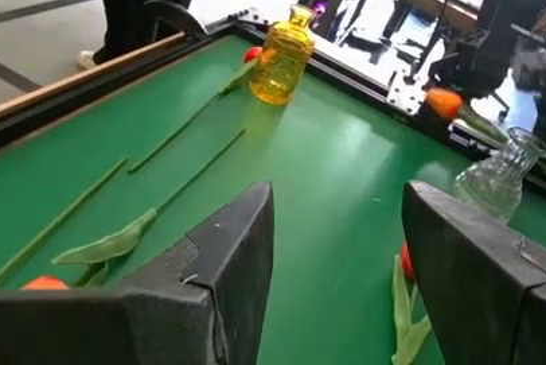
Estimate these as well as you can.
> If this photo were mirrored horizontally, on which side of the narrow leaf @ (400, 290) would the gripper appear, right or left? Answer in JSON.
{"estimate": "right"}
> If the gripper is at the image centre, which way, left or right, must it move in the image to get away from the narrow leaf? Answer in JSON.
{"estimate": "left"}
